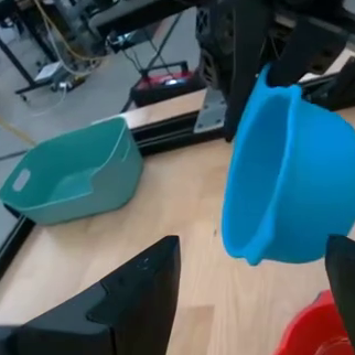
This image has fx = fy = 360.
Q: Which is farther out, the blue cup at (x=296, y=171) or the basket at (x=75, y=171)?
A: the basket
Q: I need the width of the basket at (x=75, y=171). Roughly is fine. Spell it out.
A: nine inches
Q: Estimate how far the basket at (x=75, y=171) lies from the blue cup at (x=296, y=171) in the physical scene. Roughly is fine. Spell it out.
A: twenty-four inches
